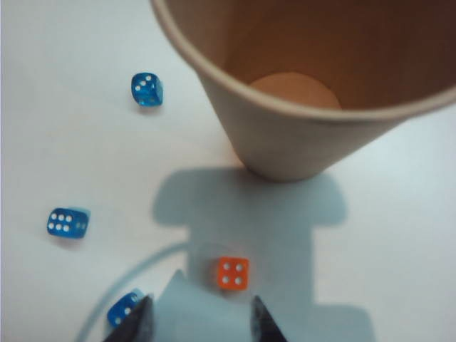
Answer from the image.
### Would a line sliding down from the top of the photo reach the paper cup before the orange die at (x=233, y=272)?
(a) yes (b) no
a

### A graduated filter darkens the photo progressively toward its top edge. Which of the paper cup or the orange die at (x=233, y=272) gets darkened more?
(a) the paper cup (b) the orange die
a

